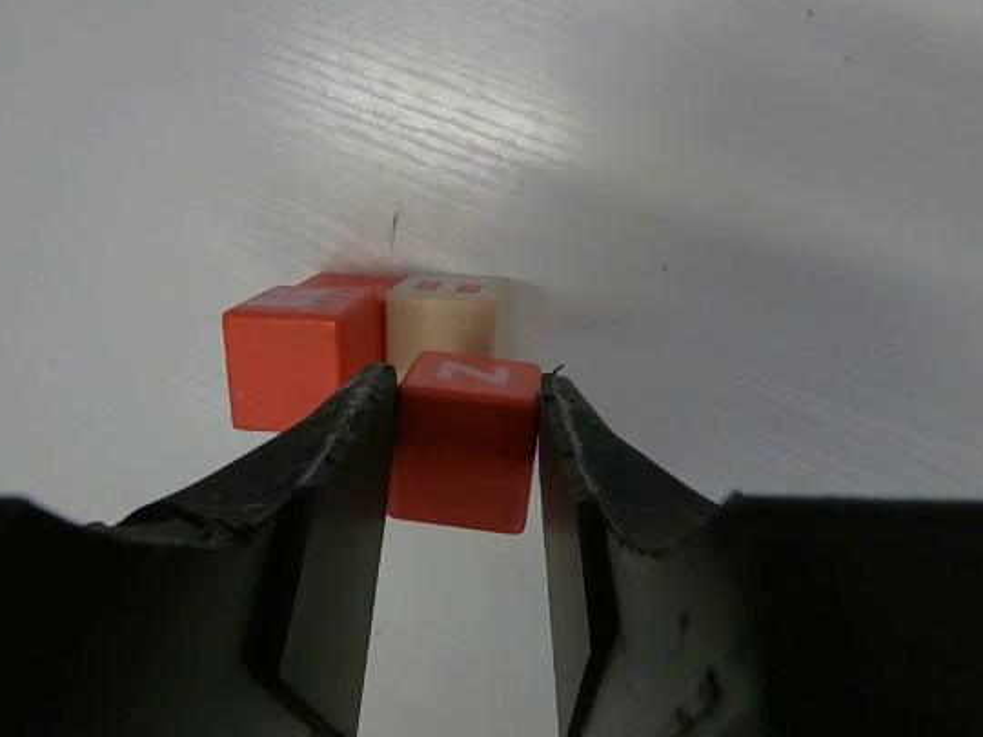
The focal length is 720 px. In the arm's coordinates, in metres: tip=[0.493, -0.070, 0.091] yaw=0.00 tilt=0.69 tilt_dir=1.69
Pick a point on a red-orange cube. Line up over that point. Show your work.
Red-orange cube: at (465, 437)
Where the gripper would land: (466, 386)
Gap right in the image ≈ 0.000 m
Gap up in the image ≈ -0.009 m
Image right, in the arm's axes = (cos(yaw), sin(yaw)) = (cos(0.00), sin(0.00)) = (1.000, 0.000)
Image up, in the arm's axes = (-sin(yaw), cos(yaw)) = (0.000, 1.000)
Move = gap right × image right + gap up × image up = 0.000 × (1.000, 0.000) + (-0.009) × (0.000, 1.000) = (0.000, -0.009) m
Target = tip + move = (0.493, -0.070) + (0.000, -0.009) = (0.493, -0.079) m
Distance to move = √(0.000² + (-0.009)²) = 0.009 m
Lined up before the move (within 0.02 m)? 0.009 < 0.02, so yes
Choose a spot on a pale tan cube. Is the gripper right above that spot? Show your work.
Pale tan cube: at (446, 319)
Where the gripper would land: (466, 386)
Gap right in the image ≈ -0.011 m
Gap up in the image ≈ 0.005 m
Image right, in the arm's axes = (cos(yaw), sin(yaw)) = (cos(0.00), sin(0.00)) = (1.000, 0.000)
Image up, in the arm's axes = (-sin(yaw), cos(yaw)) = (0.000, 1.000)
Move = gap right × image right + gap up × image up = -0.011 × (1.000, 0.000) + 0.005 × (0.000, 1.000) = (-0.011, 0.005) m
Target = tip + move = (0.493, -0.070) + (-0.011, 0.005) = (0.482, -0.065) m
Distance to move = √((-0.011)² + 0.005²) = 0.012 m
Lined up (within 0.02 m)? 0.012 < 0.02, so yes
